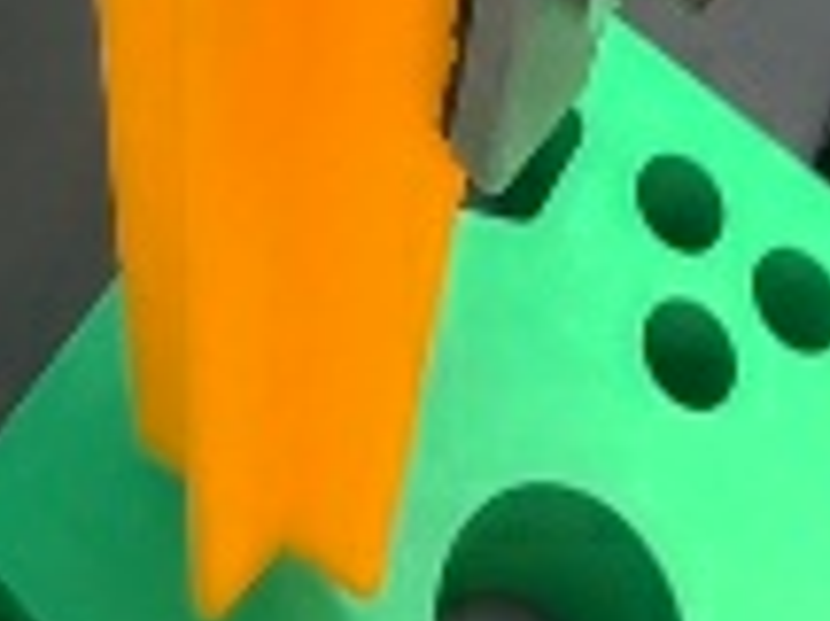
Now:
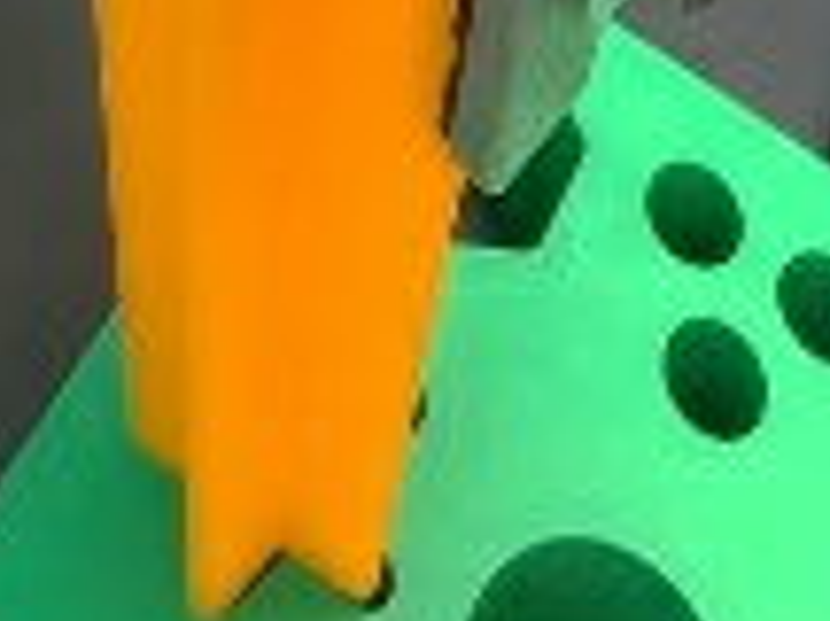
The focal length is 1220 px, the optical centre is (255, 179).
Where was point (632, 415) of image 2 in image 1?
[611, 378]
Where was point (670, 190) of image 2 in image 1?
[660, 177]
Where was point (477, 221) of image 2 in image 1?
[477, 202]
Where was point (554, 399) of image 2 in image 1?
[541, 358]
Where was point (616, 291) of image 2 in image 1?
[603, 266]
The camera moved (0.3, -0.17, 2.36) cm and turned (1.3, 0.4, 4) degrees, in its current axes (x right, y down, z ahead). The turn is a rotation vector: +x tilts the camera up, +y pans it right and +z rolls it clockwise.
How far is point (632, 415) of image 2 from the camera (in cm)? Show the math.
In image 1: (611, 378)
Lens distortion: small, but non-square pixels can throw off triangulation
Estimated depth ≈ 24.9 cm
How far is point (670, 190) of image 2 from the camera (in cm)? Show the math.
In image 1: (660, 177)
Lens distortion: small
With the camera's turn undone = (660, 177) rotated by (-1.3, -0.4, -4) degrees = (650, 177)
Parallax in x = 650 − 670 = -20 px
Pixels from centre = 650 − 255 = 395 px
Depth = (focal length × move right − pixels from centre × move ahead) ÷ parallax = (1220 × 0.3 − 395 × 2.36) ÷ (-20) = (366 − 932.2) ÷ (-20) = -566.2 ÷ (-20) = 28.3 cm
